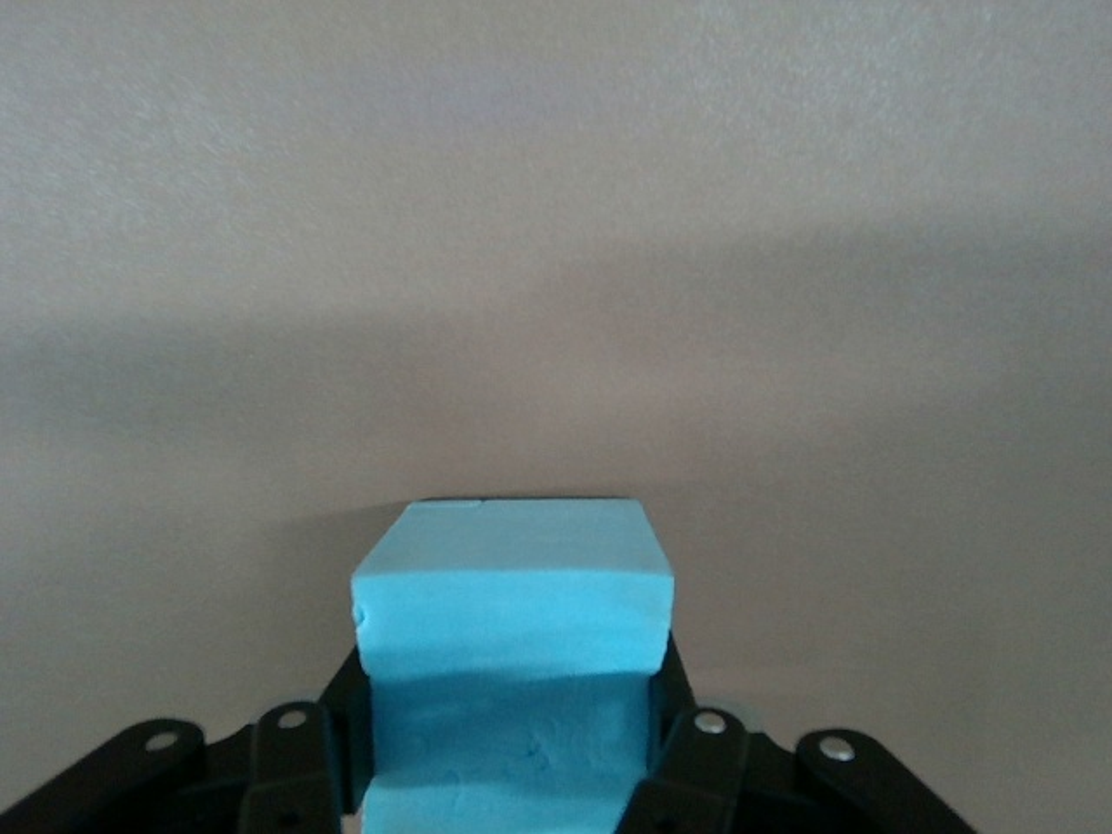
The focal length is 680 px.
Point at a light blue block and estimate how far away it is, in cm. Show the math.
Pixel: (515, 617)
Edge pixels: (365, 666), (659, 666)
Size in the image = 659 - 365 = 294 px
Physical size: about 5.5 cm
Depth = focal length * physical size / size in the image = 680 * 5.5 / 294 = 12.7 cm
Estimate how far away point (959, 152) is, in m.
0.16
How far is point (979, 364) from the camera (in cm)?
17.5
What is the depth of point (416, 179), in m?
0.16
